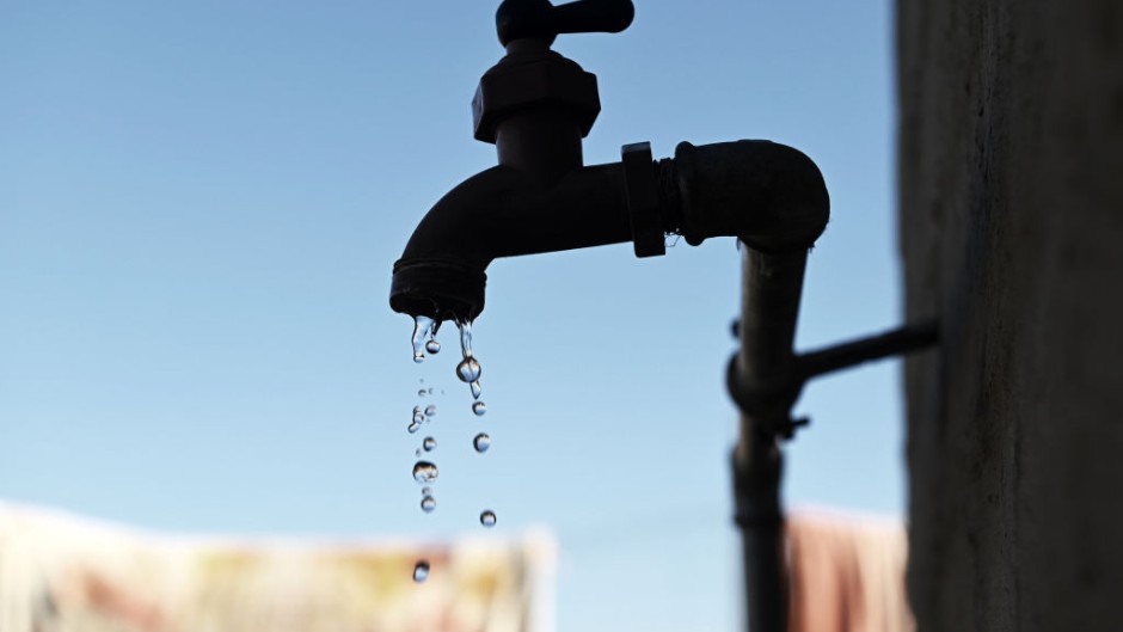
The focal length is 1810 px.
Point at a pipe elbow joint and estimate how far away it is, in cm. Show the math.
Pixel: (750, 195)
Edge pixels: (675, 179), (829, 210)
Apparent size = sqrt((829 - 675)**2 + (210 - 179)**2) = 157 px
Actual size ~ 3.6 cm
Depth = focal length * actual size / apparent size = 1810 * 3.6 / 157 = 41.5 cm
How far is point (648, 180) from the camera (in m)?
0.408
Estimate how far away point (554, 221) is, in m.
0.415
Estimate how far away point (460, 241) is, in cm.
41.1
